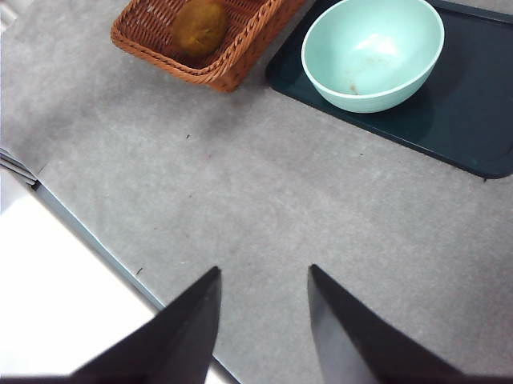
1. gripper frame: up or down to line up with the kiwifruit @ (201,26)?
up
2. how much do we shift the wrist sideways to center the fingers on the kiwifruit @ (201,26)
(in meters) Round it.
left by 0.07 m
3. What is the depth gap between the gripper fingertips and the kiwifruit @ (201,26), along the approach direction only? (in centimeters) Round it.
35 cm
